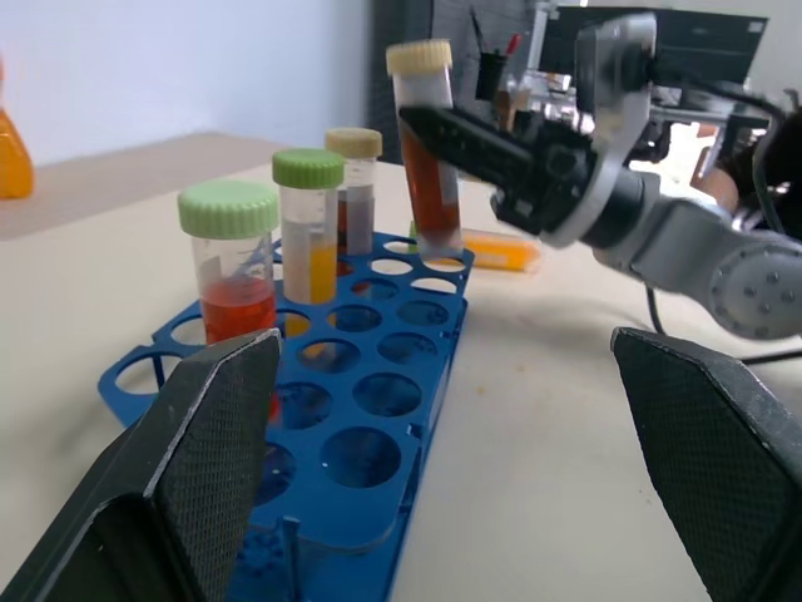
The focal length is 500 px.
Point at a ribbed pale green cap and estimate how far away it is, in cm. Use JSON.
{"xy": [221, 210], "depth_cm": 16.6}
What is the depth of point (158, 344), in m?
0.22
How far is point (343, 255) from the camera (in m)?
0.32
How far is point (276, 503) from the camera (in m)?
0.15
